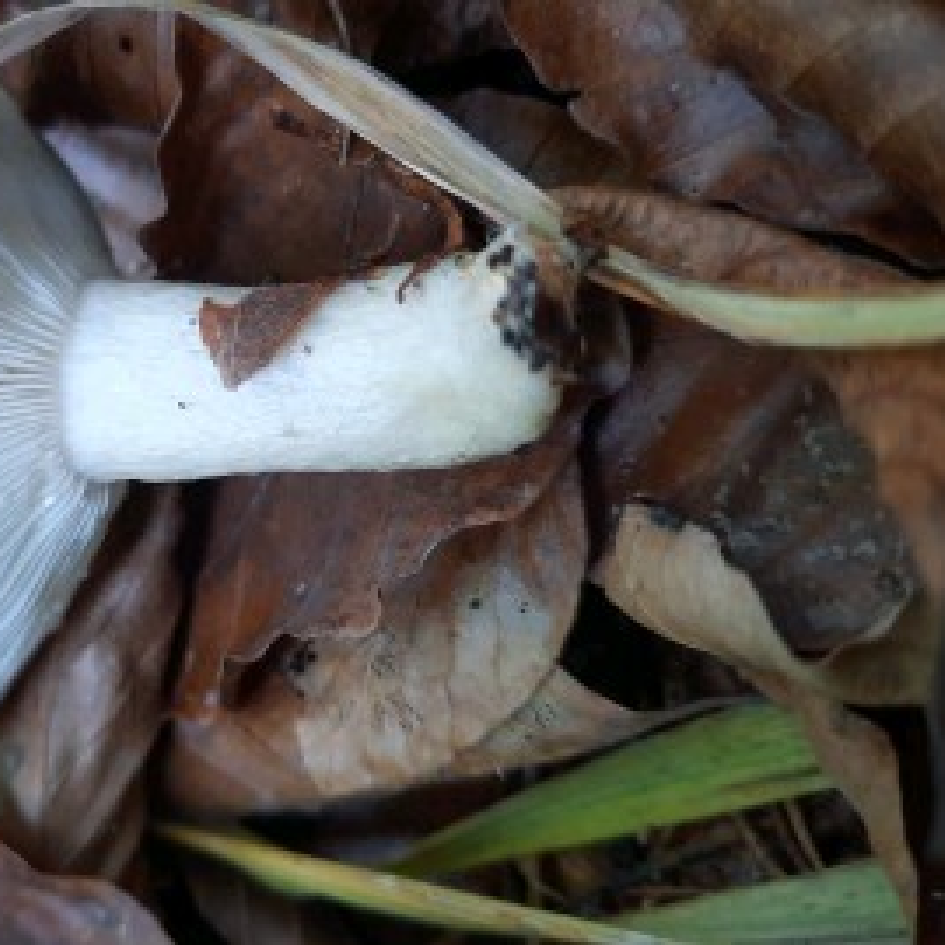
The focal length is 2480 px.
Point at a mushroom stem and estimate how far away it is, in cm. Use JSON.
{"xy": [316, 383], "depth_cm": 22.3}
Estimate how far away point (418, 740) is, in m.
0.245
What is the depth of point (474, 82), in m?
0.243
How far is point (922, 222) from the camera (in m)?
0.213
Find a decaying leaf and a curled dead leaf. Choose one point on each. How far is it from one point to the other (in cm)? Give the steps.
Decaying leaf: at (397, 673), depth ≈ 24.5 cm
Curled dead leaf: at (92, 705), depth ≈ 25.8 cm
Gap in the image plane ≈ 3.1 cm
Depth gap = 25.8 - 24.5 = 1.3 cm
Straight-line distance = √(gap in the image plane² + depth gap²) = √(3.1² + 1.3²) = 3.4 cm
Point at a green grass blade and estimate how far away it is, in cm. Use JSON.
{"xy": [638, 792], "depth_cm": 24.0}
